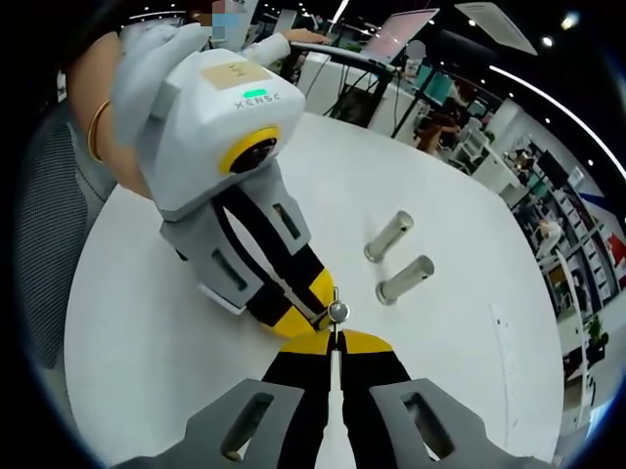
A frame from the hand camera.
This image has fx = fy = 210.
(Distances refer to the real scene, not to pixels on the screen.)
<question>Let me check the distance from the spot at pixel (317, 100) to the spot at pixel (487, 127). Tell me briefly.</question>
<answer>Somewhere around 16.3 ft.</answer>
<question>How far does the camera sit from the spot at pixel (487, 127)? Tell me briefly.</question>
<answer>Somewhere near 11.7 ft.</answer>
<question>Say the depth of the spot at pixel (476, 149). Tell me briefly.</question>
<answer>The spot at pixel (476, 149) sits about 8.4 ft away.</answer>
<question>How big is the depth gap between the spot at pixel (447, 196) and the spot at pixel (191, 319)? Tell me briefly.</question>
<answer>It's 0.9 ft deeper.</answer>
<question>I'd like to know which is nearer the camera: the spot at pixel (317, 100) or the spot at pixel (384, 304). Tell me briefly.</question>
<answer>The spot at pixel (384, 304).</answer>
